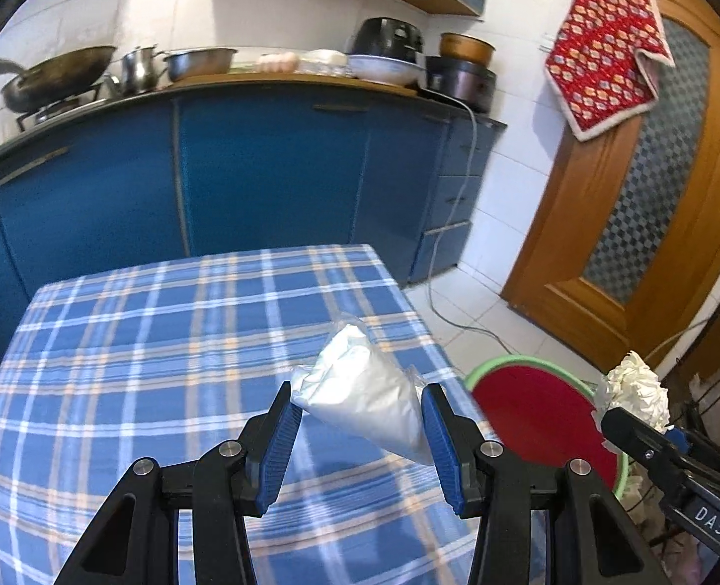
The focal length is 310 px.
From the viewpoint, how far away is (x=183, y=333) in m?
0.282

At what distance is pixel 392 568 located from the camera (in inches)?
5.60

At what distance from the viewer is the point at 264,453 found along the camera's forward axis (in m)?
0.072

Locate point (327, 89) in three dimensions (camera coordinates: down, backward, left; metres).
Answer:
(-0.450, -0.570, 0.072)

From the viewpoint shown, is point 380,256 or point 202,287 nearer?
point 202,287

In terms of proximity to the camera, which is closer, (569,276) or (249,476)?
(249,476)

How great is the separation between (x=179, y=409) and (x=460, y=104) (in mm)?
1139

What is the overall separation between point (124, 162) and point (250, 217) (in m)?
0.313

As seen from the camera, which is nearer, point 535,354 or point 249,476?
point 249,476

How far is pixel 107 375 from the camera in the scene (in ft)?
0.725

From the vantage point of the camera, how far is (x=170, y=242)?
53.1 cm

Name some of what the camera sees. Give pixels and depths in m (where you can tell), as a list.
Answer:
- blue plaid table (147,348): 0.258 m
- basin (540,417): 0.369 m
- red cloth (604,49)
- white plastic bag (366,387): 0.105 m
- paper (634,392)
- wooden door (644,194)

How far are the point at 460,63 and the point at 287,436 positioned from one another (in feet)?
4.116

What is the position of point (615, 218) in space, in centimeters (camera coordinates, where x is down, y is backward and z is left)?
(-30.1, -84.6, -97.0)

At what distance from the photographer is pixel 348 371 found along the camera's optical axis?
0.350 ft

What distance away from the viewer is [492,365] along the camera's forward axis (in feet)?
1.097

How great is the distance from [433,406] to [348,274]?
1.027ft

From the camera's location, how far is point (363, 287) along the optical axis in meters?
0.385
